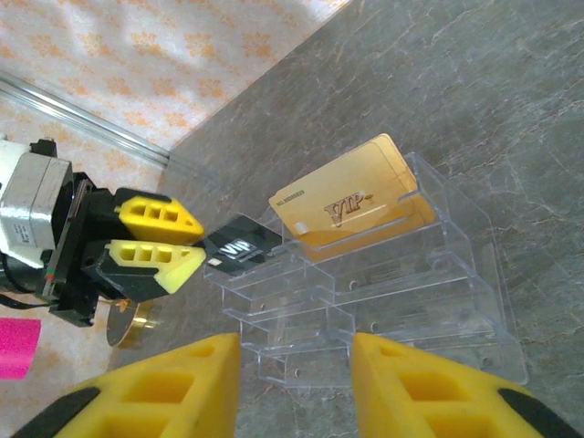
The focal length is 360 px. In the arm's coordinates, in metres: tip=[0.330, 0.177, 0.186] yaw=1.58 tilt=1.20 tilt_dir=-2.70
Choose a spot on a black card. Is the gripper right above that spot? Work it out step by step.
Black card: pixel (243, 246)
Where the gripper would land: (528, 394)
Gap right in the image ~ -0.131 m
Gap up in the image ~ 0.103 m
Image right, in the arm's axes = (cos(yaw), sin(yaw)) = (cos(1.58), sin(1.58)) = (-0.009, 1.000)
Image up, in the arm's axes = (-sin(yaw), cos(yaw)) = (-1.000, -0.009)
Move = gap right * image right + gap up * image up = -0.131 * (-0.009, 1.000) + 0.103 * (-1.000, -0.009) = (-0.102, -0.132) m
Goal = tip + move = (0.330, 0.177) + (-0.102, -0.132) = (0.228, 0.045) m
Distance to move = sqrt((-0.102)**2 + (-0.132)**2) = 0.167 m
Lined up (within 0.02 m)? 0.167 >= 0.02, so no
